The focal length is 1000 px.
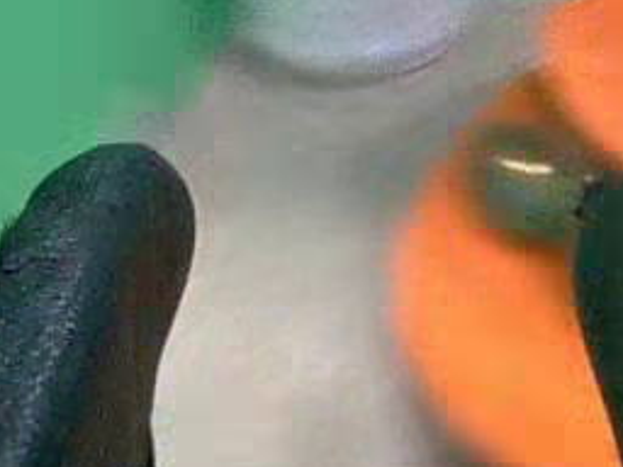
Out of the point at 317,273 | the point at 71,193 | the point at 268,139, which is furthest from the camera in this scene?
the point at 268,139

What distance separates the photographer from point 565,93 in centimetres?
30.9

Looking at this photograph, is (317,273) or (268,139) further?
(268,139)

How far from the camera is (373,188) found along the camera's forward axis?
380 mm

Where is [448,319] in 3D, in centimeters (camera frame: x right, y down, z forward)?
(4.1, 2.5, 30.1)

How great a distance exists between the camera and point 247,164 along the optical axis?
0.40 meters

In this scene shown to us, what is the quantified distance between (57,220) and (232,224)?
288 mm

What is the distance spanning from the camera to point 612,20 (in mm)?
348

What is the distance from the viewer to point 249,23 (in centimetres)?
46.4

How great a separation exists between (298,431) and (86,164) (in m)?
0.21

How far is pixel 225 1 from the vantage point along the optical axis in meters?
0.47

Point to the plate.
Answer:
(512, 356)

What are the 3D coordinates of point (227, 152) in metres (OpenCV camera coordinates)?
(-0.035, -0.034, 0.409)

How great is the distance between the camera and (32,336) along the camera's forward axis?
6.8cm

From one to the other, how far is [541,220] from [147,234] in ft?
0.85

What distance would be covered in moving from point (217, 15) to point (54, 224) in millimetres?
400

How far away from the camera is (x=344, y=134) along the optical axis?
412mm
